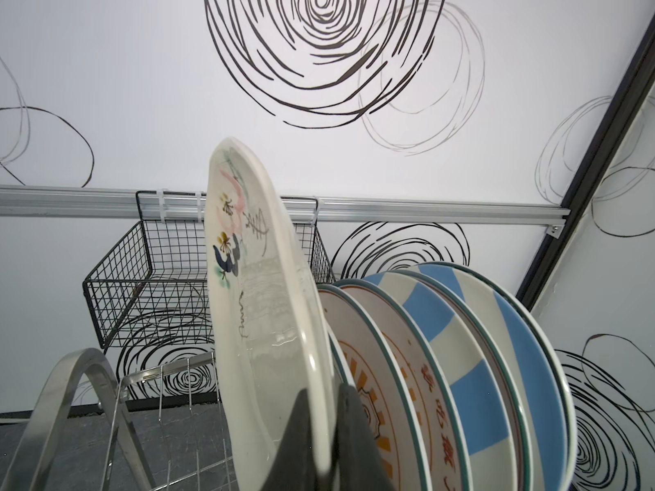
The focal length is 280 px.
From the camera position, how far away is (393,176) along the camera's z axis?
47.9 centimetres

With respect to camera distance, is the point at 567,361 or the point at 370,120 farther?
the point at 567,361

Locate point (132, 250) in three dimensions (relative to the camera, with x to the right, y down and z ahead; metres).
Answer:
(-0.293, 0.007, 0.408)

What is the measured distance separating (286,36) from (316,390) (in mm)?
417

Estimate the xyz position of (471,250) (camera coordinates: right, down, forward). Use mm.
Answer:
(309, 10, 590)

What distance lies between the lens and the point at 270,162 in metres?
0.431

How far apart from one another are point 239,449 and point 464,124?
511mm

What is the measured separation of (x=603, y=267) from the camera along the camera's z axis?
521mm

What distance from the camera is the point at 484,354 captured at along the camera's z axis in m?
0.171

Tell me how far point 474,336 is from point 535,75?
18.86 inches

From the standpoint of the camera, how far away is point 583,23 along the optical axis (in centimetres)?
42.1

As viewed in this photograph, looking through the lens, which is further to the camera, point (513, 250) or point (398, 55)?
point (513, 250)

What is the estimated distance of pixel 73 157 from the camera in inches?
15.08

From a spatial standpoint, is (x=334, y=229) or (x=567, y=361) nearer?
(x=334, y=229)

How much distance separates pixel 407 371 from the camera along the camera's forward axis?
177mm

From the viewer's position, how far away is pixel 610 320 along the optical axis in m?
0.510

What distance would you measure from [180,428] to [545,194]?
84.5cm

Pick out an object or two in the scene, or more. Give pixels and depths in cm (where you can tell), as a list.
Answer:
- racked plates (452, 361): 18.3 cm
- cream floral plate (256, 298)
